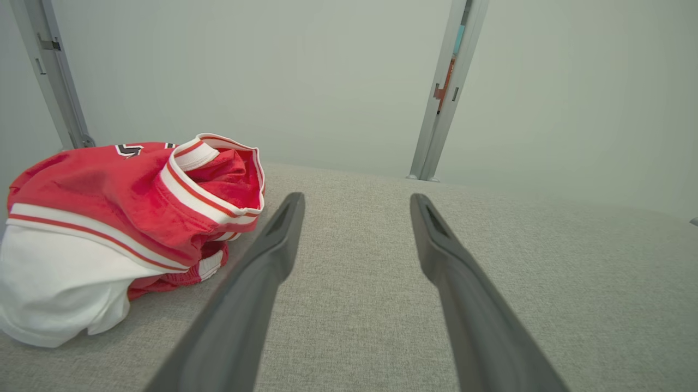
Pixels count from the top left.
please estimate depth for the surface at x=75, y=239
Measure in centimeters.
17.9

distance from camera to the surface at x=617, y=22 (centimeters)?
57.0

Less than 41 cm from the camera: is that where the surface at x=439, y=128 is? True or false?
False

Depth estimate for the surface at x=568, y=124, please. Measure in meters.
0.691

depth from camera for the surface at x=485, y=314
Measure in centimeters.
6.0

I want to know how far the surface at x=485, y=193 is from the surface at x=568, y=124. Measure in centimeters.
45.6

